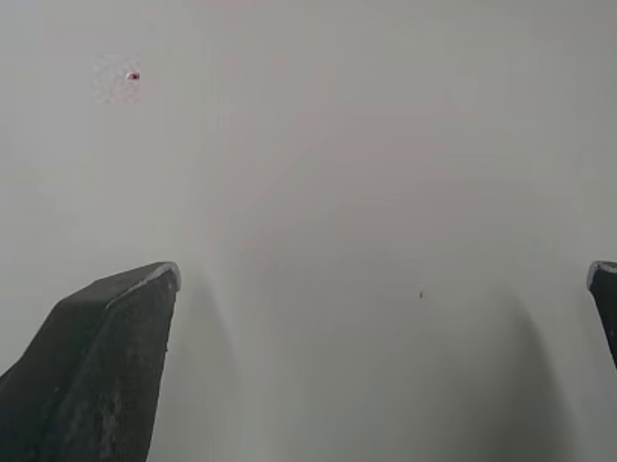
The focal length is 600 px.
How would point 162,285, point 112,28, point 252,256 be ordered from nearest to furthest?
point 162,285 → point 252,256 → point 112,28

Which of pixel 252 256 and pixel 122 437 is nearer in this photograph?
pixel 122 437

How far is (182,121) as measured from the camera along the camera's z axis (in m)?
0.130

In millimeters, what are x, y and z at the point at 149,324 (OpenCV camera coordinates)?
(-23, 14, 89)

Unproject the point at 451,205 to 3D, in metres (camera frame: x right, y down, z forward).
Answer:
(0.030, -0.005, 0.125)

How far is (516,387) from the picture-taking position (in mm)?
110

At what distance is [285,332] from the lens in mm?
113

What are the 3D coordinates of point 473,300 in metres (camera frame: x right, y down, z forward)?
(0.032, 0.014, 0.116)

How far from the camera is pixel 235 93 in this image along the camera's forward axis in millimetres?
134

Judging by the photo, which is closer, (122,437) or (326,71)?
(122,437)

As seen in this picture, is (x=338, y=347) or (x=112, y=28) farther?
(x=112, y=28)

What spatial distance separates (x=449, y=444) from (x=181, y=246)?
62 millimetres

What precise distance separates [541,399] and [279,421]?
0.048m

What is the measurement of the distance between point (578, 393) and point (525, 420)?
0.012m

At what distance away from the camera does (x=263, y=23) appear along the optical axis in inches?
5.57

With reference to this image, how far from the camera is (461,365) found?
11.1cm

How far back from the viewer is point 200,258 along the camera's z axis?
118 mm

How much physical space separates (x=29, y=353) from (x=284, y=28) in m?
0.100

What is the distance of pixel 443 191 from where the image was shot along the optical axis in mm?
126

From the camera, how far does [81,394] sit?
64 mm

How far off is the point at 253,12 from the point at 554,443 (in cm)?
11.3

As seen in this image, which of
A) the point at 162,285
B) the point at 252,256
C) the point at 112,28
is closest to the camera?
the point at 162,285

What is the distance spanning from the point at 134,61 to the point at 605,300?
10.8 cm
